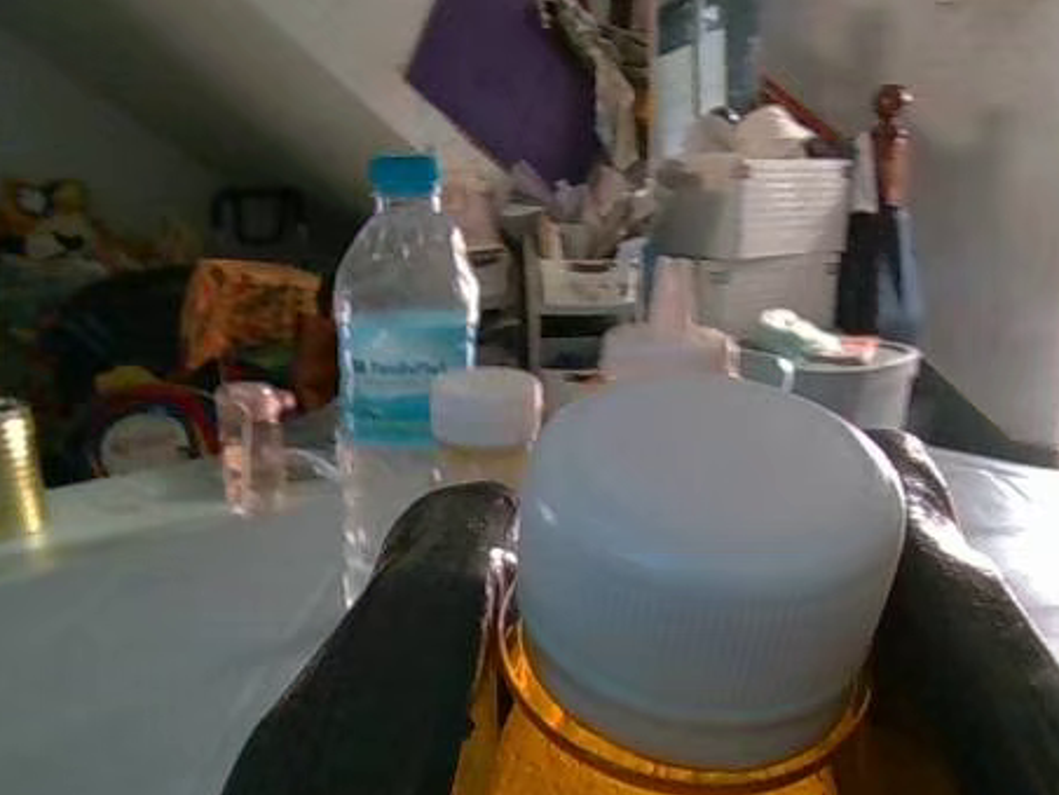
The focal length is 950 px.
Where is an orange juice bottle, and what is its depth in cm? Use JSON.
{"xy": [711, 524], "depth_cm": 6.4}
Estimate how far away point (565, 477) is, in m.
0.07
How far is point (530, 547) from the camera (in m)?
0.07
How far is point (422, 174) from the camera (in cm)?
39.2
